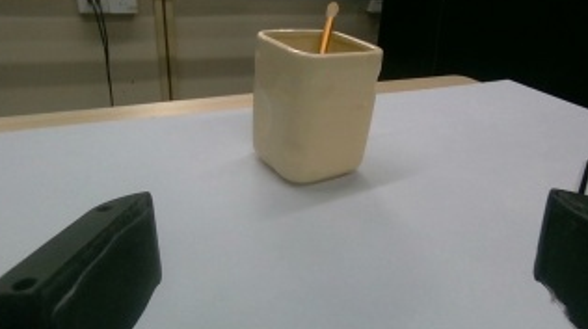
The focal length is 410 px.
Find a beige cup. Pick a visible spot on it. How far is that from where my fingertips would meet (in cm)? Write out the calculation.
Where the fingertips would meet: at (342, 206), depth ≈ 11.4 cm
Beige cup: at (313, 101), depth ≈ 29.4 cm
Forward = object depth - fingertip depth = 29.4 - 11.4 = 18.0 cm
Right of the fingertips ≈ -0.5 cm
Down from the fingertips ≈ -6.5 cm
Total distance = √(forward² + right² + down²) = √(18.0² + (-0.5)² + (-6.5)²) = 19.1 cm
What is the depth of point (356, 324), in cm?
22.0
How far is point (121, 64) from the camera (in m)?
1.359
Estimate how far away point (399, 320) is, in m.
0.225
